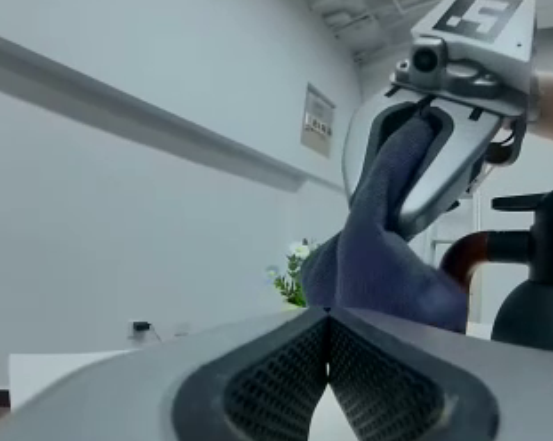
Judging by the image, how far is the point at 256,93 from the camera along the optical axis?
65.35 inches

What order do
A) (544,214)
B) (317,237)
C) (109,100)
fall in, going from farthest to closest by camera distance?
(317,237) > (109,100) > (544,214)

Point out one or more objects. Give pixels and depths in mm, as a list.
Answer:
- hanging cloth (377, 240): 123 mm

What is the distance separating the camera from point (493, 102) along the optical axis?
132mm

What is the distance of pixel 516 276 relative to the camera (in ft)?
5.217

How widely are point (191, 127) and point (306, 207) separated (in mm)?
1155

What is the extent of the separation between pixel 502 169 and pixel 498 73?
7.668 ft

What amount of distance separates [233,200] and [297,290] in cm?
133.4

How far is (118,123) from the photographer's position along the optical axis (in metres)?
1.207

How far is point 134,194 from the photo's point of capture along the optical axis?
1.308 metres

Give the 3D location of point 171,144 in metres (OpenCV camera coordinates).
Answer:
(-0.584, -0.400, 1.422)

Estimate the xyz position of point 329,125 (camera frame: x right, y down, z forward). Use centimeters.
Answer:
(47.0, -85.9, 228.6)

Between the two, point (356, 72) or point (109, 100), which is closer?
point (109, 100)

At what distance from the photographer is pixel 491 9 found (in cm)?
12.5

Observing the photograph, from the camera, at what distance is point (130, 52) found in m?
1.078

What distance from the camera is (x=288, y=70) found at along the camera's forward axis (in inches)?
73.37

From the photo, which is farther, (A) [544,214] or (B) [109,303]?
(B) [109,303]

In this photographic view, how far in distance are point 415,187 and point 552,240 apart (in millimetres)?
76
